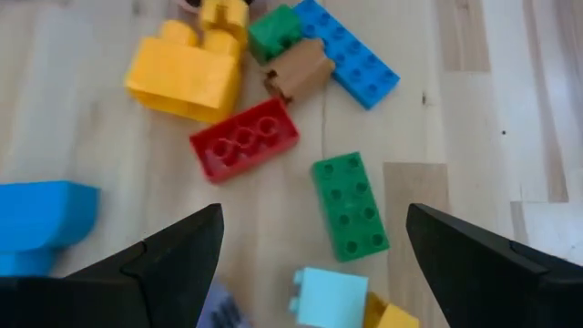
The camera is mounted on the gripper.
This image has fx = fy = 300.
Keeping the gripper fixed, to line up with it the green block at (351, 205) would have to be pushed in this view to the left.
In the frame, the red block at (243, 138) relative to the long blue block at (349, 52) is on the left.
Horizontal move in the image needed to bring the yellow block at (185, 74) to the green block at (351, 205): right.
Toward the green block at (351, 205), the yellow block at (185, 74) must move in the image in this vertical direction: down.
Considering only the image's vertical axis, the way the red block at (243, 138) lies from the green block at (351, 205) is up.
